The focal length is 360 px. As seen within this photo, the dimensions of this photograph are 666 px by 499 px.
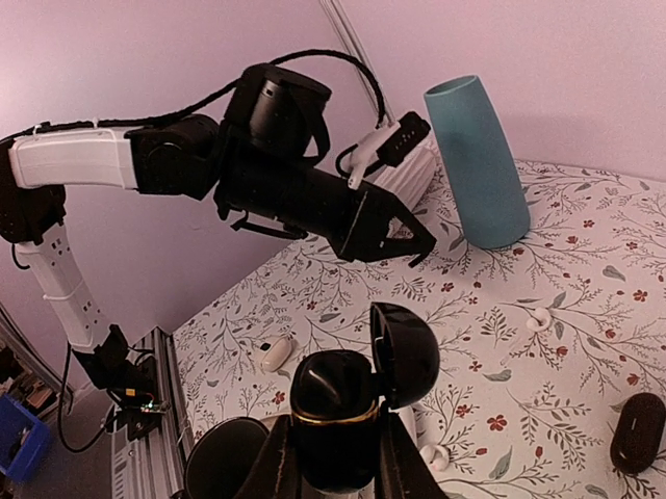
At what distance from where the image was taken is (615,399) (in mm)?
213

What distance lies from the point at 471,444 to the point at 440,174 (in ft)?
1.800

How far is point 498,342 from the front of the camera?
0.326 m

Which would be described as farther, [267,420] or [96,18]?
[96,18]

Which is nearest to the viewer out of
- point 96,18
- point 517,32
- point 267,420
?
point 267,420

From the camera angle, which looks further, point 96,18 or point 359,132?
point 359,132

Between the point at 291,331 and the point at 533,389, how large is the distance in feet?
1.098

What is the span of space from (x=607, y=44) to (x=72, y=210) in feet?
3.114

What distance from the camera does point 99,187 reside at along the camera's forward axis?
0.595 meters

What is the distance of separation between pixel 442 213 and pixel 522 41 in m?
0.318

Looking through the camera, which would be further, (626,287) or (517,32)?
(517,32)

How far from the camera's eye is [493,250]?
44.0 cm

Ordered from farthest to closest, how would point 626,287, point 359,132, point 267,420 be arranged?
point 359,132, point 267,420, point 626,287

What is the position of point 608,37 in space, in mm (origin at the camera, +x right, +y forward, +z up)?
(363, 315, 279)

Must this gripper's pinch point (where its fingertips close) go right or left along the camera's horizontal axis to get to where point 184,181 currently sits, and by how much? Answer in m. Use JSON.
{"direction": "left", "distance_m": 0.122}

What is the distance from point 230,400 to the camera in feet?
1.418

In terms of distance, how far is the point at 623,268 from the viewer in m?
0.303

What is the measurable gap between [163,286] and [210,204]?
8.18 inches

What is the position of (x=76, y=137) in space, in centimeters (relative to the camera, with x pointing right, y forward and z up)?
(-24.4, 26.3, 10.4)

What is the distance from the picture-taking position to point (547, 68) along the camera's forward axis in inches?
16.83

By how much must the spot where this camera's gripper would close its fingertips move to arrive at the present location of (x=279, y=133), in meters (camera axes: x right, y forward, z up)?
(-0.043, 0.161, 0.138)

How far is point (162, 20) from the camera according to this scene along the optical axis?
1.838 ft

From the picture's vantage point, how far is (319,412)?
75 millimetres

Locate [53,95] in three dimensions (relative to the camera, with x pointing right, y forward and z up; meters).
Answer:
(-0.551, 0.499, 0.300)

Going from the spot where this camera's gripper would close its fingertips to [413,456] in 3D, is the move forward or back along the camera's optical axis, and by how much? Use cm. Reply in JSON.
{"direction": "back", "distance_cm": 2.6}

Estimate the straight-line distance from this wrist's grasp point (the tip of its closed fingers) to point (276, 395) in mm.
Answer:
349

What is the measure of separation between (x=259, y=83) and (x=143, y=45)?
536mm
